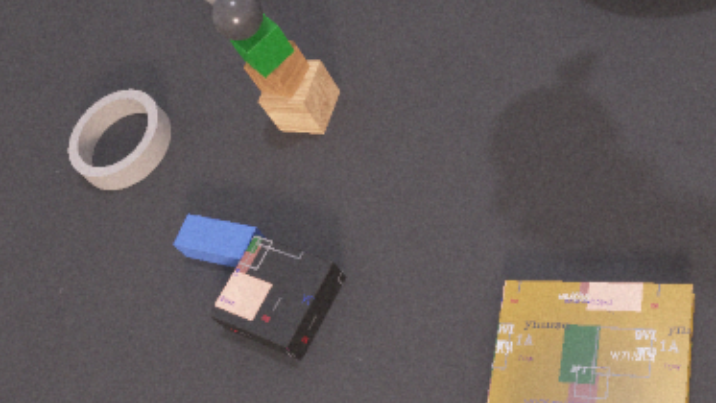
The spot at pixel (x=676, y=288) sits 25.9 inches from the camera.
The camera sees the ball near (x=237, y=14) at a depth of 29.8 inches.
In this image, the depth of the box near (x=279, y=296) is roughly 29.8 inches.
Along the optical axis, the spot at pixel (x=127, y=179) lies beyond the spot at pixel (x=630, y=321) by 9.8 inches.
Seen from the camera, the spot at pixel (x=599, y=398) lies at a depth of 25.1 inches.
The distance from the ball near (x=237, y=14) to the box near (x=279, y=296) is 8.5 inches.
